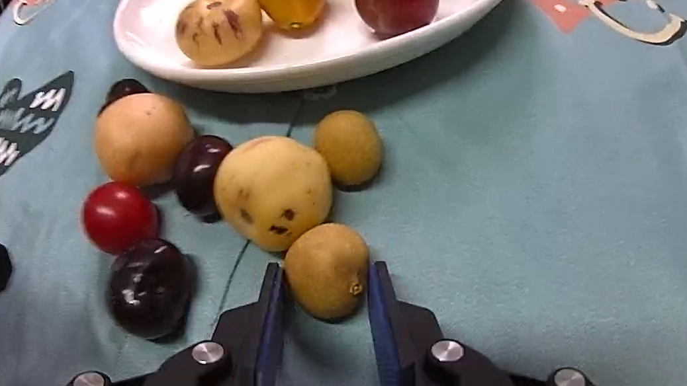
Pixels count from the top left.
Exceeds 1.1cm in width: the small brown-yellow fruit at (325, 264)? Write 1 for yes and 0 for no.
1

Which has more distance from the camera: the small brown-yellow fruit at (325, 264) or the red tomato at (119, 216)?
The red tomato.

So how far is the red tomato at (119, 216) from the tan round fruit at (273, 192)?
6.6cm.

